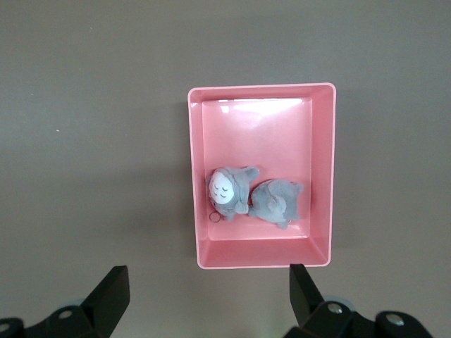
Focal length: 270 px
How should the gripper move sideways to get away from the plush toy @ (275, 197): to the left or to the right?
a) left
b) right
a)
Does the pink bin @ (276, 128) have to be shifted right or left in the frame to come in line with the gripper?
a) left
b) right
a)
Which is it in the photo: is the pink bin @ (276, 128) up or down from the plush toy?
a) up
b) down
a)
